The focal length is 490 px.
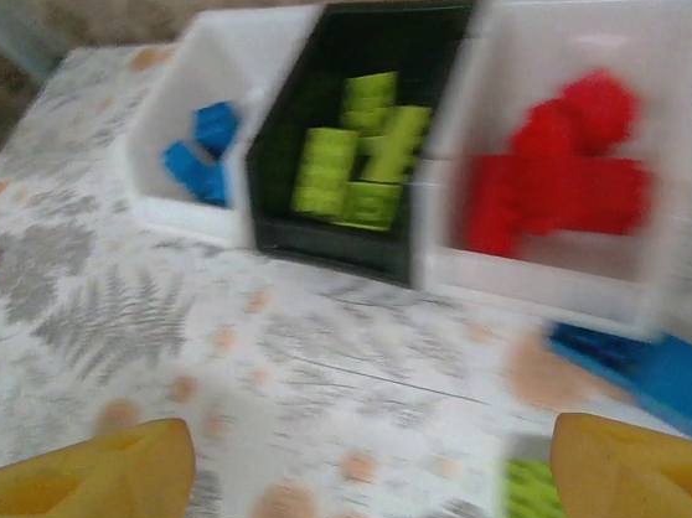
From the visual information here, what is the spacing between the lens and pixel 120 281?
0.41m

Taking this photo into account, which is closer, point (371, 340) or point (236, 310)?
point (371, 340)

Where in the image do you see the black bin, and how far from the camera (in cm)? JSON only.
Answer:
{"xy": [339, 250], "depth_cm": 30.2}

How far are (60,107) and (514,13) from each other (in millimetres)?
524

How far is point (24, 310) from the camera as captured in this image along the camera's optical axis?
436 millimetres

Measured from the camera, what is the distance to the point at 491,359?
0.27m

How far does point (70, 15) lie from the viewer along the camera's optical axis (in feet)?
1.96

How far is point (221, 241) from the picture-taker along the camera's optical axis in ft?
1.13

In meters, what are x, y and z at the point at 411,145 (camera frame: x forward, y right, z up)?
(0.321, 0.044, 0.076)

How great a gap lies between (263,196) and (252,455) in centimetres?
16.3

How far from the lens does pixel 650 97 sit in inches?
11.53

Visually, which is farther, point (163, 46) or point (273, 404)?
point (163, 46)

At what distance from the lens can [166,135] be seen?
39.0cm

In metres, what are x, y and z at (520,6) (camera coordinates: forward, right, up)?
(0.281, 0.104, 0.150)

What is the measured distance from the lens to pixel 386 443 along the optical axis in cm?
27.5

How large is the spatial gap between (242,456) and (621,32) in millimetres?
338

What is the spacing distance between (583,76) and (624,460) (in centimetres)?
29.3

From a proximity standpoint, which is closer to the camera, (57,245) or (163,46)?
(57,245)
